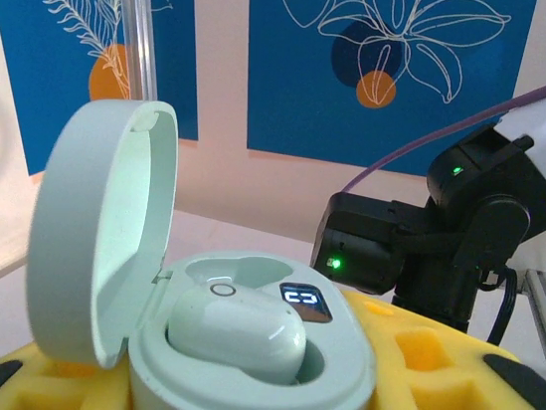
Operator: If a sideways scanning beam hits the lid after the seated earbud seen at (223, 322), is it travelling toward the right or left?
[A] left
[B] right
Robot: A
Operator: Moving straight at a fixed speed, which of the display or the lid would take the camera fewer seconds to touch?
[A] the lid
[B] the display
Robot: A
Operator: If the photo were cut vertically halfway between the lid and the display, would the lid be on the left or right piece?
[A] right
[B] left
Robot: B
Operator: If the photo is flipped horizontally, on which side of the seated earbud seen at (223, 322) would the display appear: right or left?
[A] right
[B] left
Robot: B
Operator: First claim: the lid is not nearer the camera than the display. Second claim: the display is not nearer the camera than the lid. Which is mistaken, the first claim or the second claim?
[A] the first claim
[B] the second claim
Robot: A
